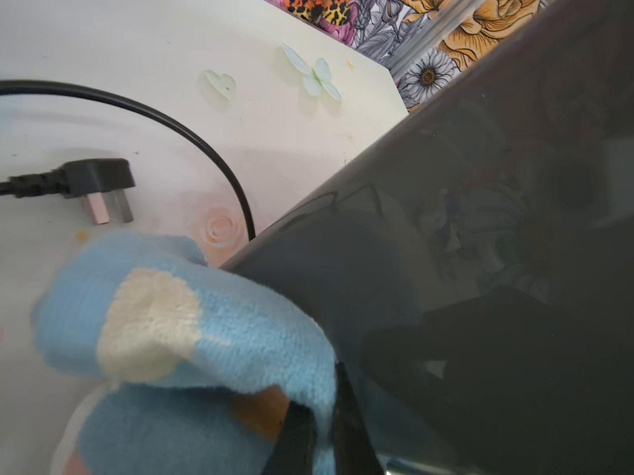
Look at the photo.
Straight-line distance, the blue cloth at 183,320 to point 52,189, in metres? about 0.141 metres
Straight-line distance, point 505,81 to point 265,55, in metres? about 0.370 metres
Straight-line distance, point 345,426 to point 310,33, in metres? about 0.559 metres
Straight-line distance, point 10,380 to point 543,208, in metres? about 0.223 metres
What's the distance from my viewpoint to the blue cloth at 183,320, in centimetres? about 7.6 centimetres
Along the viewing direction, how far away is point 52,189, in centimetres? about 15.2 centimetres
